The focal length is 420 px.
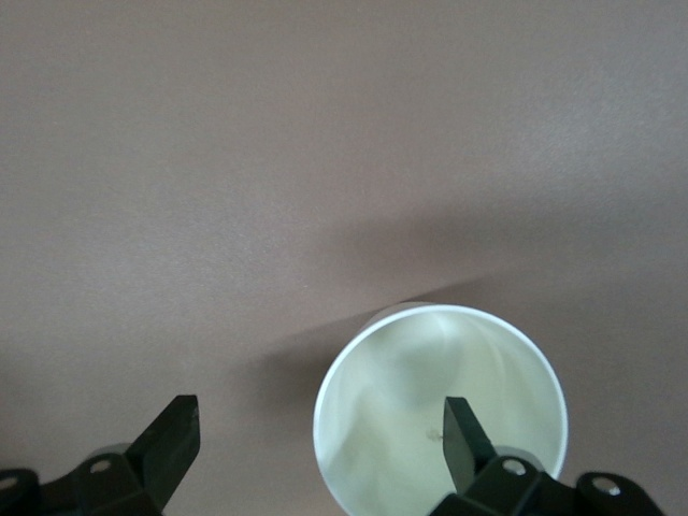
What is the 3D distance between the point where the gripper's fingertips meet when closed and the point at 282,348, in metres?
0.06

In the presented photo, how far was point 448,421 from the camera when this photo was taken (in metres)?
0.14

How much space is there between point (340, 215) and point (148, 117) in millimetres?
109

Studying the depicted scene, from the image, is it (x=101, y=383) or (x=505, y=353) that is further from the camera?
(x=101, y=383)

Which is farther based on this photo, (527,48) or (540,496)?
(527,48)

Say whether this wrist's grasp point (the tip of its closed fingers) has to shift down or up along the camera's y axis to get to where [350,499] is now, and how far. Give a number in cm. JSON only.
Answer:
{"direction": "down", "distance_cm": 2.3}

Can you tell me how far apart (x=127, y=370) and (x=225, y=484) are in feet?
0.26

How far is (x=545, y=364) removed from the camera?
0.15 m

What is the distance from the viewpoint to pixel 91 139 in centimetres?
21.1

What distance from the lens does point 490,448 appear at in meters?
0.12

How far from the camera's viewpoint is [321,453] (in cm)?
15.0

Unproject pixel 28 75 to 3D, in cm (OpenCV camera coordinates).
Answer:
(-16.3, -9.5, 21.1)

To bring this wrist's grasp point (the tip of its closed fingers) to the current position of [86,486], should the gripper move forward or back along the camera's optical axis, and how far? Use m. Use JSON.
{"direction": "back", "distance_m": 0.064}

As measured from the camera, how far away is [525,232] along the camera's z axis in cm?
20.4

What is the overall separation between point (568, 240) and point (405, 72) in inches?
4.50

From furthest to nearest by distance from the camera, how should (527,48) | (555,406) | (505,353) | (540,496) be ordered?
(527,48), (505,353), (555,406), (540,496)

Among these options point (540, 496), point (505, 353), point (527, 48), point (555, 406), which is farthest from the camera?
point (527, 48)

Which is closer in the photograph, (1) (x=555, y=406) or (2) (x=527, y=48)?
(1) (x=555, y=406)

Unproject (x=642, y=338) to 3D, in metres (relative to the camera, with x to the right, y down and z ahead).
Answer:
(0.145, 0.037, 0.203)

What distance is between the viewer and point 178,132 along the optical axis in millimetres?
209

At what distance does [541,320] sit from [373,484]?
0.11 m

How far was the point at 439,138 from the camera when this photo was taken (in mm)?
204

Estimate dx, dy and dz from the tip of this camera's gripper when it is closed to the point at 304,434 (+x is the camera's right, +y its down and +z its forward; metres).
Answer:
(-0.011, 0.026, 0.048)

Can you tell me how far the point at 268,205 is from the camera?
0.21 metres

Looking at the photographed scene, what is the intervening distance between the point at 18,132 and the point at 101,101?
0.153 ft

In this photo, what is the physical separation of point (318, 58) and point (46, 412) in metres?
0.23

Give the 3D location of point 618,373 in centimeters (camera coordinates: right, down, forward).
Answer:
(13.4, 5.5, 20.4)
